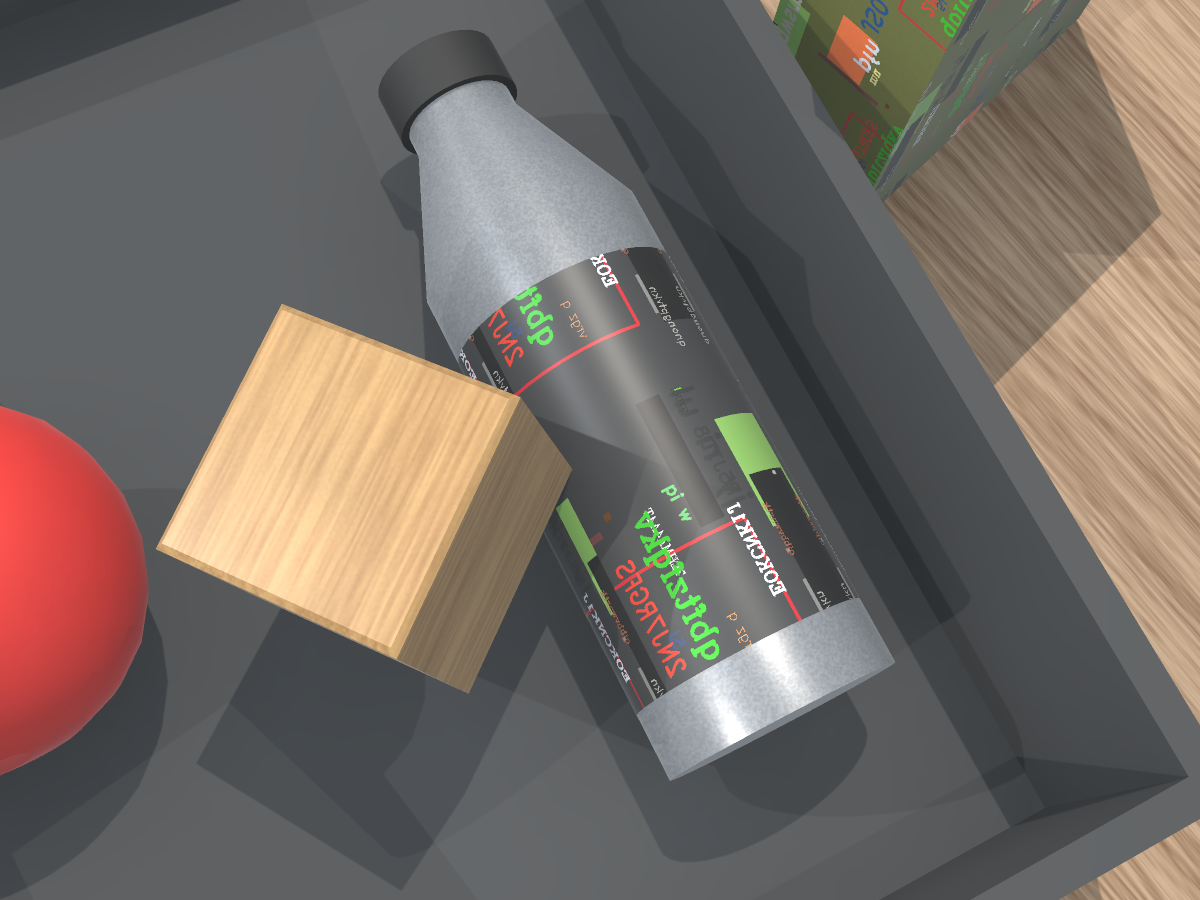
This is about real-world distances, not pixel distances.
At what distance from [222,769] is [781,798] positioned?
0.124 meters

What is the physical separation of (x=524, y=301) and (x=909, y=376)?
8.1 centimetres

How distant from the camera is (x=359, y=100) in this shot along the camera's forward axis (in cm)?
38.0

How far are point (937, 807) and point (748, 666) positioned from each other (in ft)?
0.252

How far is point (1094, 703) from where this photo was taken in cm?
29.2

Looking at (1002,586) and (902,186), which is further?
(902,186)

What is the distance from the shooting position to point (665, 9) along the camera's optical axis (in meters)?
0.344

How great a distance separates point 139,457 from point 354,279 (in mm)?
67

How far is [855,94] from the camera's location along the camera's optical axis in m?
0.335

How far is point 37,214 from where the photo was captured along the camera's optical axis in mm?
363

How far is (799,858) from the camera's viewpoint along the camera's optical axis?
1.084 feet

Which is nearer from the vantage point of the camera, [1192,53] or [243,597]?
[243,597]

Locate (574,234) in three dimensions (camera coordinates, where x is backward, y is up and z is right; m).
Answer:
(-0.314, 0.045, -0.005)

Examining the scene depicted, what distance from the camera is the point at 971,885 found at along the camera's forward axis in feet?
0.908

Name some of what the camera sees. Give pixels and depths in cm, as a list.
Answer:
- bottle [629, 419]: 30.3 cm

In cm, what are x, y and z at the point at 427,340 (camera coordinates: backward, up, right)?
(-36.1, 2.7, -4.2)

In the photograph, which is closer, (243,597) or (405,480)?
(405,480)

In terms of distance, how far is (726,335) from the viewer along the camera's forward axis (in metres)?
0.368
